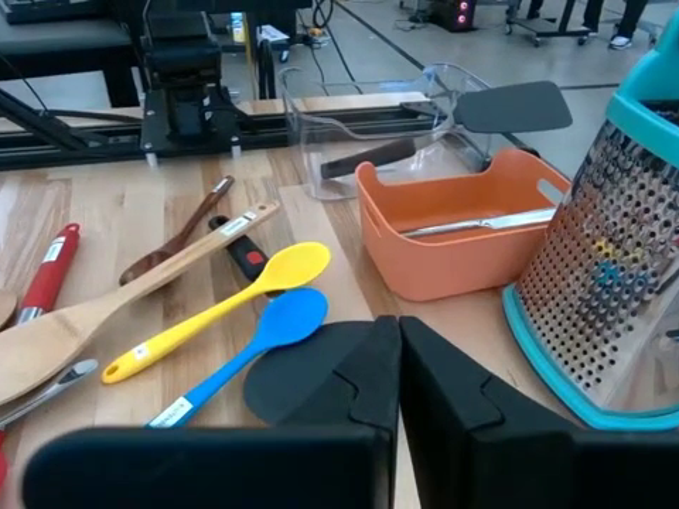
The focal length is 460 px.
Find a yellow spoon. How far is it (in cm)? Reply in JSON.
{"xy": [300, 262], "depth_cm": 40.2}
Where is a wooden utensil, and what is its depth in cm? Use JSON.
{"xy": [17, 359], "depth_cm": 31.9}
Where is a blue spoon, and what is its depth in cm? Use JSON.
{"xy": [293, 316], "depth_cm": 37.2}
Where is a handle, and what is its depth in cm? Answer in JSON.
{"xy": [154, 348], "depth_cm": 34.6}
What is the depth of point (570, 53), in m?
4.281
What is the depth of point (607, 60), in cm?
418.5
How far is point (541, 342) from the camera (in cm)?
35.9
